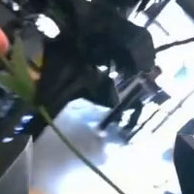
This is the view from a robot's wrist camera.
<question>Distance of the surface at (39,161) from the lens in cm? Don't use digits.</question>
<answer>two hundred sixty centimetres</answer>
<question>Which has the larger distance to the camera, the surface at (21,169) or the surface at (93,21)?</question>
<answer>the surface at (93,21)</answer>
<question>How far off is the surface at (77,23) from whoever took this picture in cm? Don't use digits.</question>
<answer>thirty-three centimetres</answer>
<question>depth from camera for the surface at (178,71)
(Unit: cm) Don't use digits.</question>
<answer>four hundred eighty-eight centimetres</answer>
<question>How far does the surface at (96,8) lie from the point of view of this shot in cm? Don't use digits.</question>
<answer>thirty-six centimetres</answer>
